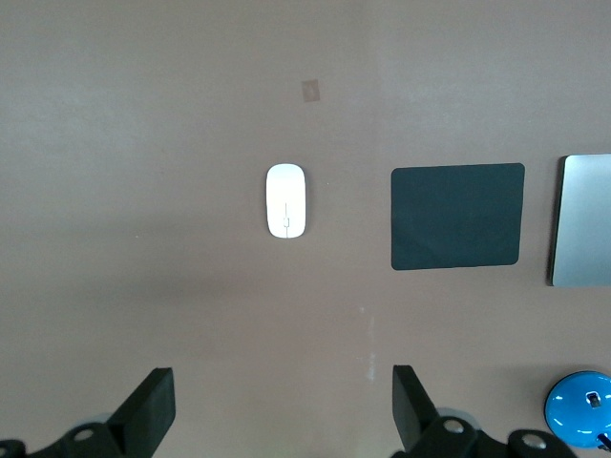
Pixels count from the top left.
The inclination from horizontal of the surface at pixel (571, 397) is 10 degrees.
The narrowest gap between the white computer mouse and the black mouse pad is 5.2 inches.
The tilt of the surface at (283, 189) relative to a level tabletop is 1 degree.
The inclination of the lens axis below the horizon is 78 degrees.
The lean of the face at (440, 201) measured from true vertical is 90 degrees.
